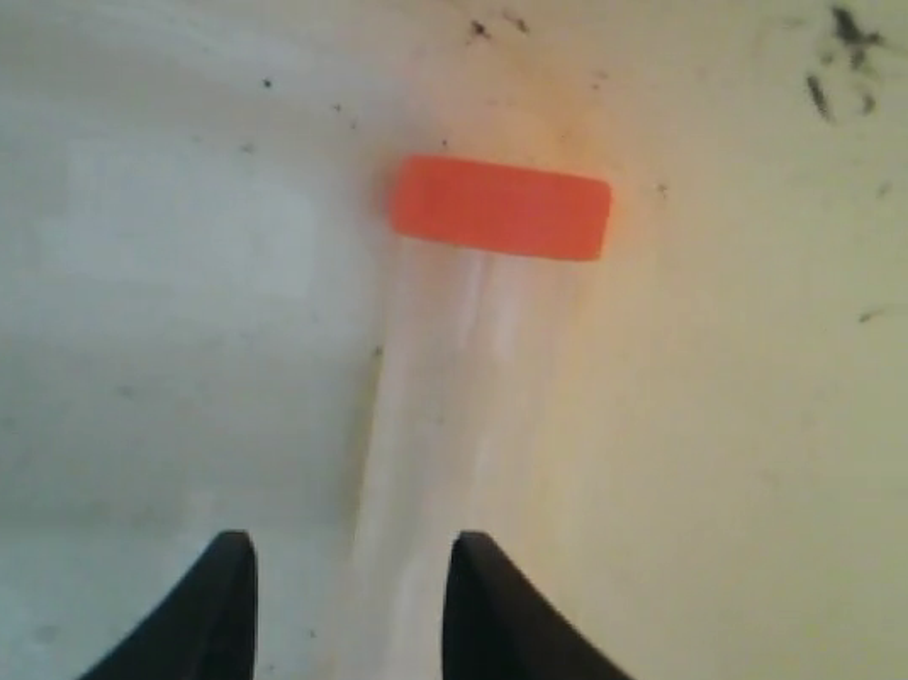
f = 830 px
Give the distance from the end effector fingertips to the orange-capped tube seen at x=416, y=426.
I'd put it at 4.2 cm.
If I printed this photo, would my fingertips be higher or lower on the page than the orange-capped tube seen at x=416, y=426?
In the photo, the fingertips appear lower than the orange-capped tube seen at x=416, y=426.
